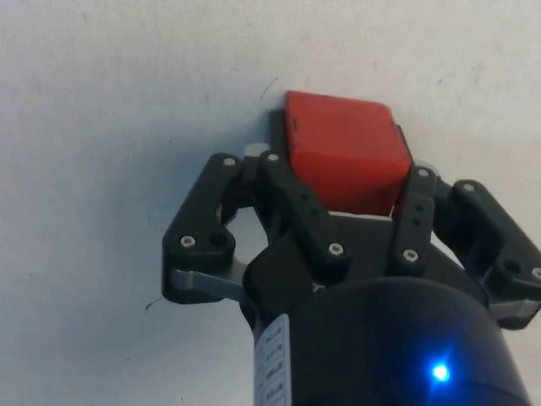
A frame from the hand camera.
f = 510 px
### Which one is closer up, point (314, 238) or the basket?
I'd need a view that shows the basket, and this one doesn't.

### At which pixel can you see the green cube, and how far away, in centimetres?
This image doesn't seem to have a green cube in it.

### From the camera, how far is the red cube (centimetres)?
roughly 20.1 cm

